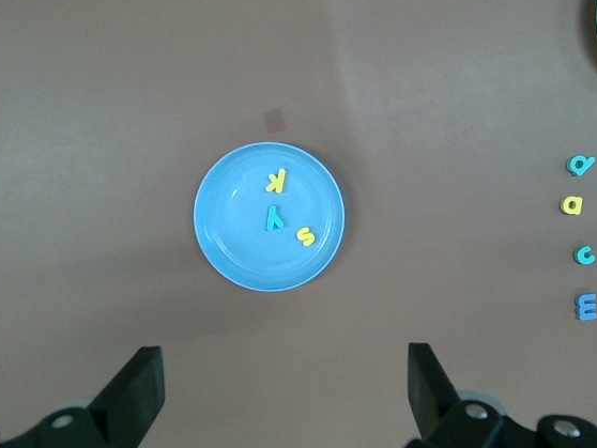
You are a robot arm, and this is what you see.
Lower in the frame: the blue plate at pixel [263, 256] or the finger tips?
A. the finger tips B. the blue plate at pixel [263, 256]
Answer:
A
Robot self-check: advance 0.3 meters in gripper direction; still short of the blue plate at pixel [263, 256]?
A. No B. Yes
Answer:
B
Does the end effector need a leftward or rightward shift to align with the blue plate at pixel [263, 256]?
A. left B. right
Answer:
A
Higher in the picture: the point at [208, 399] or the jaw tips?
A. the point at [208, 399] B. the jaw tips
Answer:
B
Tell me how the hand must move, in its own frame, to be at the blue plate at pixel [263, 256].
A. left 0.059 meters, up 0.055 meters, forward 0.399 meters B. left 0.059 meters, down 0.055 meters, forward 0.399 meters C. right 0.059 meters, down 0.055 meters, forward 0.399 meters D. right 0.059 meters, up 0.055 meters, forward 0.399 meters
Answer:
B
